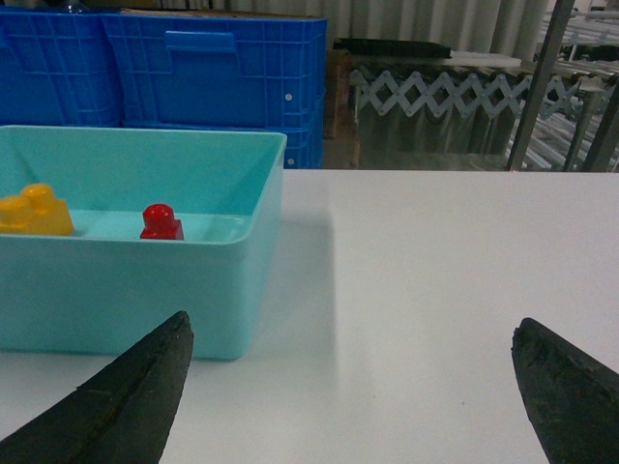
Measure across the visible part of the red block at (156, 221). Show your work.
Actual span ≈ 3.2 cm
Edges: (143, 221), (180, 222)
Span in the image = √((180 - 143)² + (222 - 221)²) = 37 px
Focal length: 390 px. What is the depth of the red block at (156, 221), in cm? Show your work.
Depth = focal length · actual span / span in the image = 390 · 3.2 / 37 = 33.7 cm
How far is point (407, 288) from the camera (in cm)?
35.6
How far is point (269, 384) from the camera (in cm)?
26.0
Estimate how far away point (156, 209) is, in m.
0.340
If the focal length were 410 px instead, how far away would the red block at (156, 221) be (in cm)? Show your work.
Depth = focal length · actual span / span in the image = 410 · 3.2 / 37 = 35.5 cm
